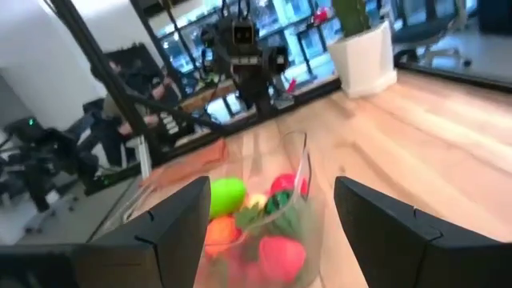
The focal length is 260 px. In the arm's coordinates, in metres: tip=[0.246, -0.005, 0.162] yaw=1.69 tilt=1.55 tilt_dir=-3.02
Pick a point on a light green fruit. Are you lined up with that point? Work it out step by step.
Light green fruit: at (228, 187)
Where the gripper would land if lowered straight down: below the image
Error right in the image ≈ -0.088 m
Error up in the image ≈ 0.196 m
Image right, in the arm's axes = (cos(yaw), sin(yaw)) = (cos(1.69), sin(1.69)) = (-0.119, 0.993)
Image up, in the arm's axes = (-sin(yaw), cos(yaw)) = (-0.993, -0.119)
Move = error right × image right + error up × image up = -0.088 × (-0.119, 0.993) + 0.196 × (-0.993, -0.119) = (-0.184, -0.111) m
New position = tip + move = (0.246, -0.005) + (-0.184, -0.111) = (0.062, -0.116) m
Distance to move = √((-0.184)² + (-0.111)²) = 0.215 m
Lined up (within 0.02 m)? 0.215 ≥ 0.02, so no
